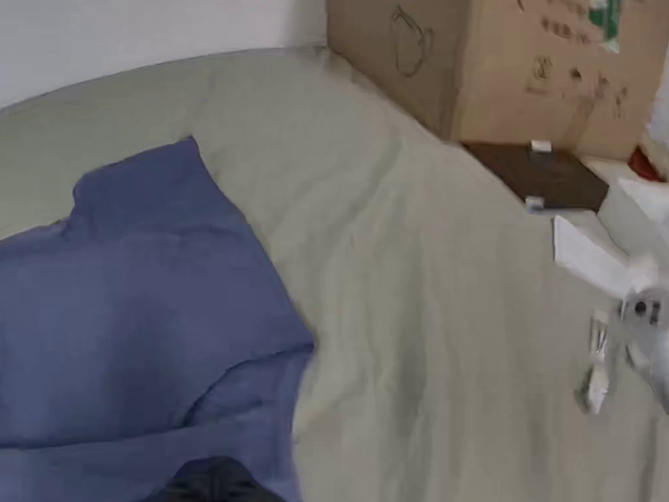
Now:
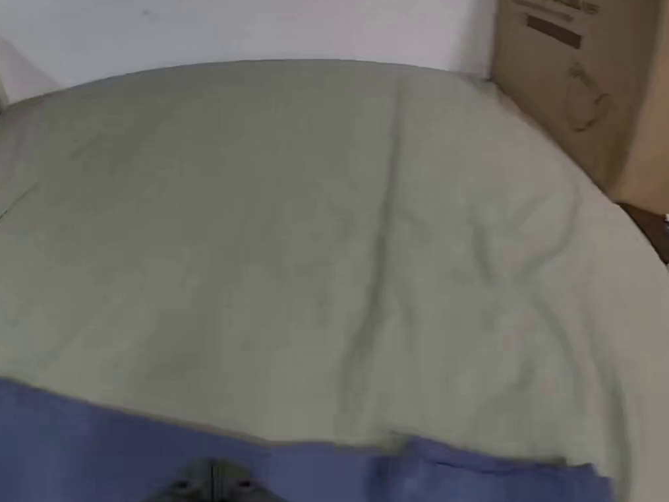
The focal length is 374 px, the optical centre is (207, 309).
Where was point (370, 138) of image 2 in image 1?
[151, 149]
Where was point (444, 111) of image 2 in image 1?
[252, 93]
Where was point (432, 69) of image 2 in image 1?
[262, 49]
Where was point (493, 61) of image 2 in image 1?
[328, 26]
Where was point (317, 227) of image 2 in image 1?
[62, 270]
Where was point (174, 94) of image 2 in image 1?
out of view
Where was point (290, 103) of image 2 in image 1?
[91, 127]
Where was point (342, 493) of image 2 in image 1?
out of view
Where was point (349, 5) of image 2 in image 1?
[166, 5]
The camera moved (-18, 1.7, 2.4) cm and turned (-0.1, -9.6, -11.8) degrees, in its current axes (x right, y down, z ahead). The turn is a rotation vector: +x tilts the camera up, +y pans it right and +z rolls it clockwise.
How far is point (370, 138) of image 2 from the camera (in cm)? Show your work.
Same point in image 1: (151, 149)
Lens distortion: too large to triangulate
Estimated depth ≈ 46.3 cm
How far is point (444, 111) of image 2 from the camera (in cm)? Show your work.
Same point in image 1: (252, 93)
Lens distortion: too large to triangulate
Estimated depth ≈ 52.6 cm
